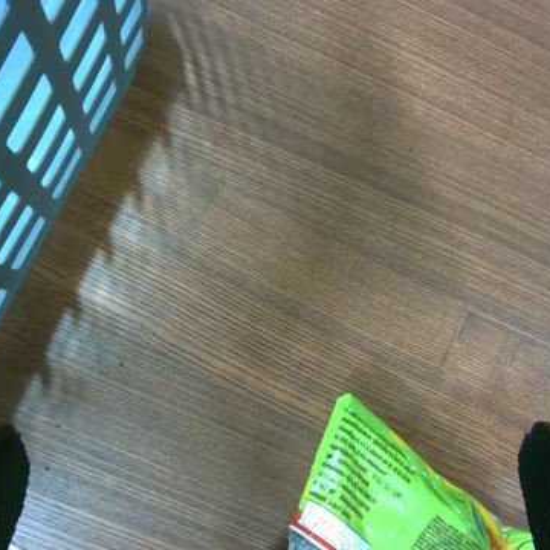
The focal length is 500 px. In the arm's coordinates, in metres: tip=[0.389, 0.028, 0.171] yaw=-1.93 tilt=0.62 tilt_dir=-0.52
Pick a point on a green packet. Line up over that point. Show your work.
Green packet: at (382, 504)
Where the gripper would land: (236, 388)
Error right in the picture ≈ 0.075 m
Error up in the picture ≈ -0.056 m
Picture right, in the arm's axes = (cos(yaw), sin(yaw)) = (cos(-1.93), sin(-1.93)) = (-0.352, -0.936)
Picture up, in the arm's axes = (-sin(yaw), cos(yaw)) = (0.936, -0.352)
Move = error right × picture right + error up × picture up = 0.075 × (-0.352, -0.936) + (-0.056) × (0.936, -0.352) = (-0.079, -0.050) m
Goal = tip + move = (0.389, 0.028) + (-0.079, -0.050) = (0.310, -0.022) m
Distance to move = √((-0.079)² + (-0.050)²) = 0.093 m
Lined up before the move (within 0.02 m)? 0.093 ≥ 0.02, so no
